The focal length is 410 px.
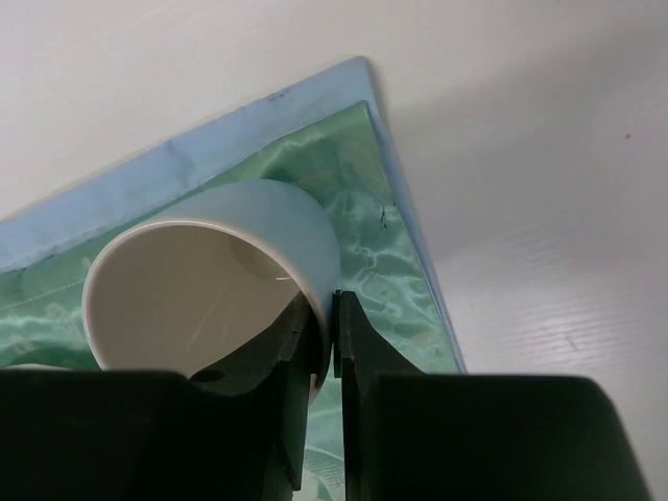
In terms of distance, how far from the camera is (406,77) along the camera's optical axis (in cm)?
20.6

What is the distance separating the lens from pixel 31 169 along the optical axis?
0.26 metres

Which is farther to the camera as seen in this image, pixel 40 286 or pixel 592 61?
pixel 40 286

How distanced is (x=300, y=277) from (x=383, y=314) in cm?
12.8

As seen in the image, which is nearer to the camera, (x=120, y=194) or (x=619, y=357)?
(x=619, y=357)

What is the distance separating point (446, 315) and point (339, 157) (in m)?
0.11

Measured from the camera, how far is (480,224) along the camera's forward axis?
21.9 centimetres

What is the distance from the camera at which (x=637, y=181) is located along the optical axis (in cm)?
19.9

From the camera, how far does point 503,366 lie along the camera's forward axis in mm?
237

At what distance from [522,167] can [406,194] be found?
60 millimetres

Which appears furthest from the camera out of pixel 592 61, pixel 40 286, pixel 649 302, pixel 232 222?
pixel 40 286

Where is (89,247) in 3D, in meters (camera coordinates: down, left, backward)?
(0.000, 0.163, -0.261)

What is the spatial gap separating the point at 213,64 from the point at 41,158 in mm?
132

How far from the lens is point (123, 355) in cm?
14.4

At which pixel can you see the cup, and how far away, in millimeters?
(199, 283), 182 millimeters

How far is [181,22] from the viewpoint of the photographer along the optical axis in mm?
217

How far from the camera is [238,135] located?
227 millimetres

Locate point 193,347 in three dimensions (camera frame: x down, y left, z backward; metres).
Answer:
(0.040, 0.060, -0.164)
